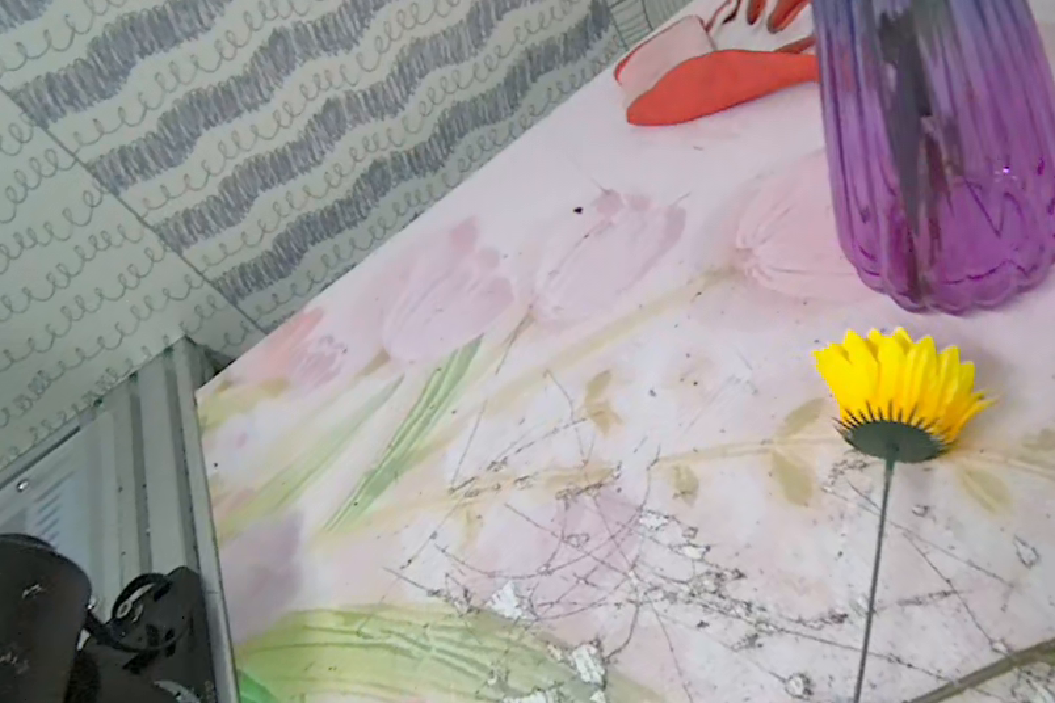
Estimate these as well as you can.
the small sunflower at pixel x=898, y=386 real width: 5.5 centimetres
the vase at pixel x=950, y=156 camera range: 33.2 centimetres
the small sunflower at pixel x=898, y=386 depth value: 33.7 centimetres
